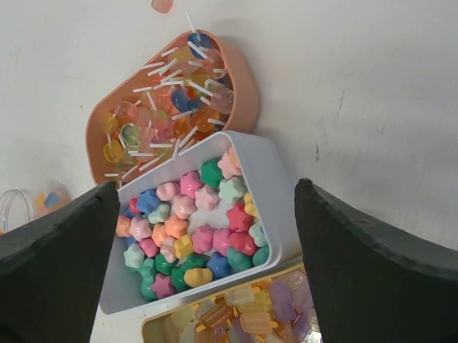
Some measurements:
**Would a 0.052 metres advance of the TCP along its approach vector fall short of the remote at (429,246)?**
This image doesn't seem to have a remote in it.

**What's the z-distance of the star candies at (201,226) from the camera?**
0.322 metres.

